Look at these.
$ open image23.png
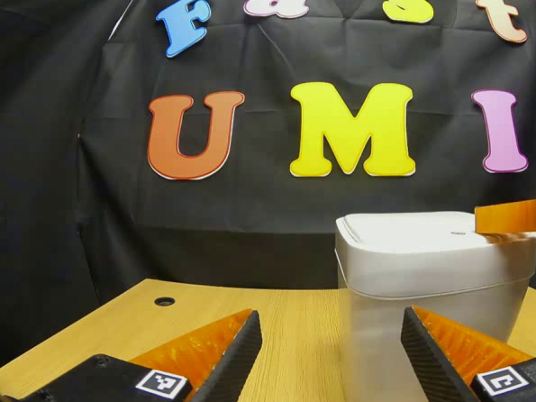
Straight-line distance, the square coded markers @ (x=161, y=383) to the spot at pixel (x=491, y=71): 1.07 meters.
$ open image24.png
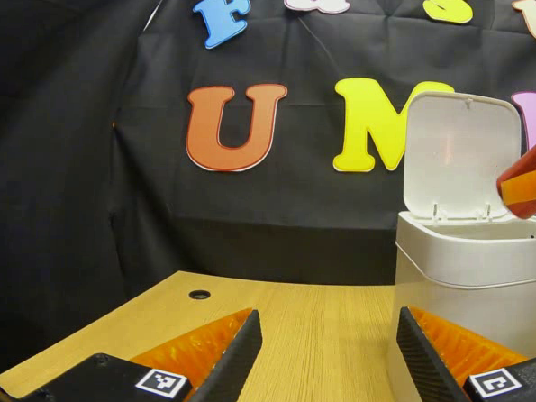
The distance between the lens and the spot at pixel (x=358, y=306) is 0.57 meters.
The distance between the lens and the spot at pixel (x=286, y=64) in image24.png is 0.75 meters.
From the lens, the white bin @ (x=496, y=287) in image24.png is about 0.16 meters away.
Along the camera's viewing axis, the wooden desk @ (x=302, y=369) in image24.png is 0.36 meters out.
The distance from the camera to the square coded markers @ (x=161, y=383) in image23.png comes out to 0.07 meters.
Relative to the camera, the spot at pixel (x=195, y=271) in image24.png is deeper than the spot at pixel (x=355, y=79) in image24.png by 0.13 meters.
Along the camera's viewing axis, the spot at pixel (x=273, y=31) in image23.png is 0.75 meters out.
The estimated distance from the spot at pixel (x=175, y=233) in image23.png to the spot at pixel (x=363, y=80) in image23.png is 0.72 meters.
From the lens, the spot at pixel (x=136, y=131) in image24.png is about 0.80 meters away.
